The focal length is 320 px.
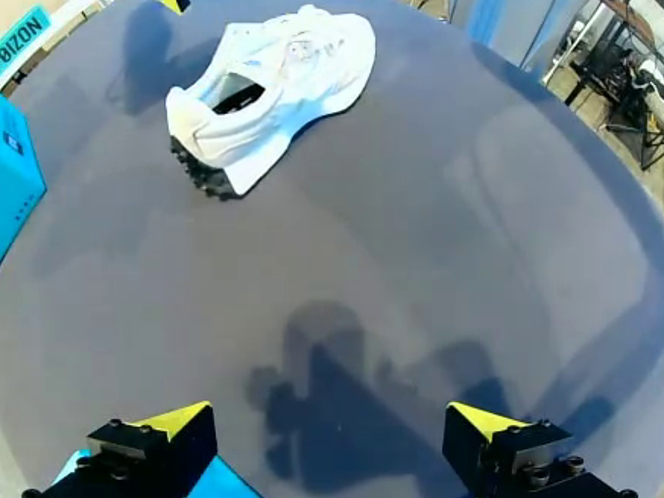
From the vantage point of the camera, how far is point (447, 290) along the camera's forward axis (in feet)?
0.917

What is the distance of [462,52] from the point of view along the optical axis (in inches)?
15.47

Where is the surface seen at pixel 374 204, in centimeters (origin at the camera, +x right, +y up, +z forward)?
(4.1, 4.4, 31.0)

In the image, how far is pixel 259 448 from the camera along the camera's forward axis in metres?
0.237

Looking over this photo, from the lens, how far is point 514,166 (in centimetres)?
32.4

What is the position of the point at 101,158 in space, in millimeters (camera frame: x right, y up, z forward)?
(-319, 137, 352)

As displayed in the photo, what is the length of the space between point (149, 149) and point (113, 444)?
384 mm

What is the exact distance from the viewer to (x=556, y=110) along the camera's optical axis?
35.9 cm

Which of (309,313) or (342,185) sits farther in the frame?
(342,185)

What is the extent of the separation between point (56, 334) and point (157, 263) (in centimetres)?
17.7

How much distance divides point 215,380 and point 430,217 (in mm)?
255

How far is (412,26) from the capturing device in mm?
415

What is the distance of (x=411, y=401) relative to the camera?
0.249 metres

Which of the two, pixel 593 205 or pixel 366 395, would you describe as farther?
pixel 593 205

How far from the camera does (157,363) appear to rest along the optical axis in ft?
0.865

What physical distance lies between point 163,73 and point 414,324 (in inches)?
19.71

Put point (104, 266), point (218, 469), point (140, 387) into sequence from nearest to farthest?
point (218, 469), point (140, 387), point (104, 266)
